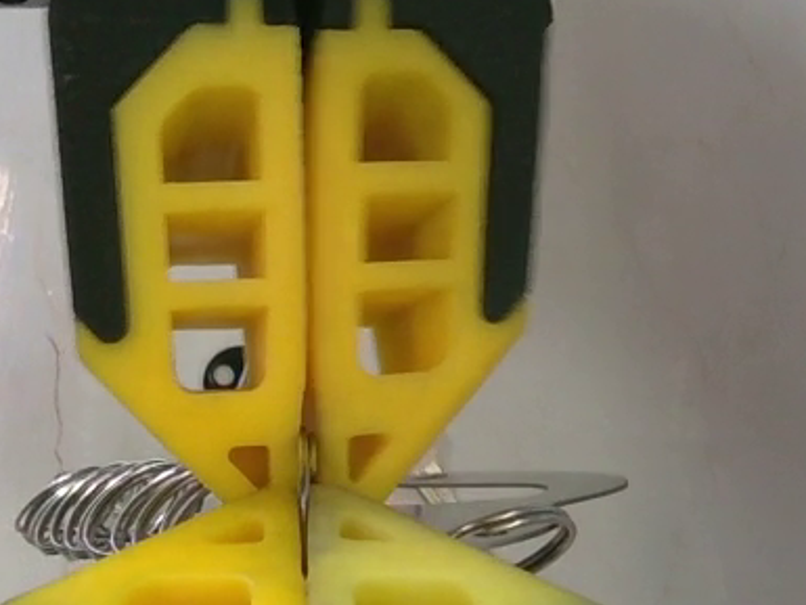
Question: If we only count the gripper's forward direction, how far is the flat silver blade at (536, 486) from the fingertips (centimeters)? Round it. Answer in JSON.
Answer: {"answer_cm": 12}

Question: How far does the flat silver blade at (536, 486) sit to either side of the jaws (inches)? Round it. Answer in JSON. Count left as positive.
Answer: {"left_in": -3}

